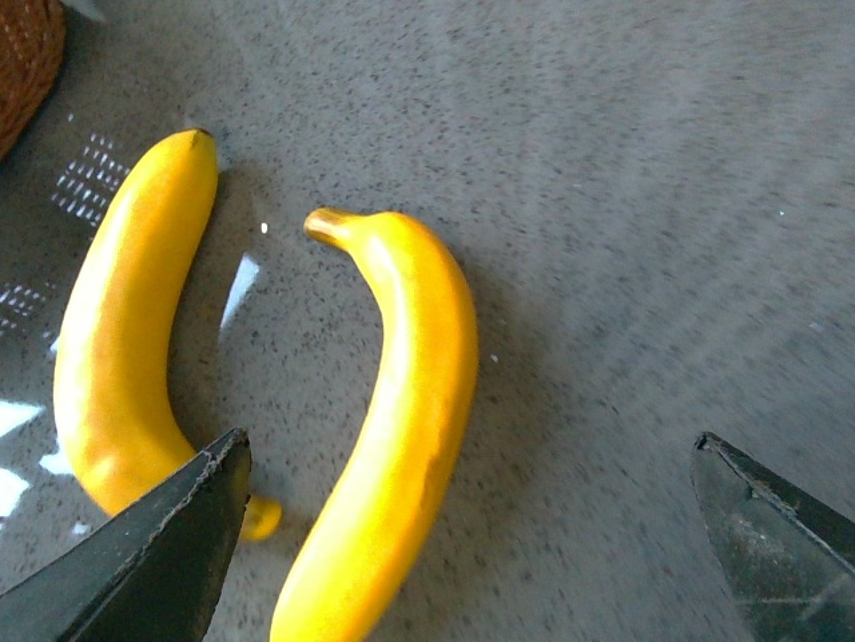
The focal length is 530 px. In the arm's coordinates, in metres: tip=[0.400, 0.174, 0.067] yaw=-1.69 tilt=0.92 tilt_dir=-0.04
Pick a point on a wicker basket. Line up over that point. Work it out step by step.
Wicker basket: pixel (31, 23)
Going straight down, the gripper lands at: (477, 499)
Gap right in the picture: about -0.242 m
Gap up in the picture: about 0.250 m
Picture right, in the arm's axes = (cos(yaw), sin(yaw)) = (cos(-1.69), sin(-1.69)) = (-0.119, -0.993)
Picture up, in the arm's axes = (-sin(yaw), cos(yaw)) = (0.993, -0.119)
Move = gap right * picture right + gap up * picture up = -0.242 * (-0.119, -0.993) + 0.250 * (0.993, -0.119) = (0.277, 0.211) m
Goal = tip + move = (0.400, 0.174) + (0.277, 0.211) = (0.677, 0.385) m
Distance to move = sqrt(0.277^2 + 0.211^2) = 0.348 m
Lined up to begin with (within 0.02 m)? 0.348 >= 0.02, so no
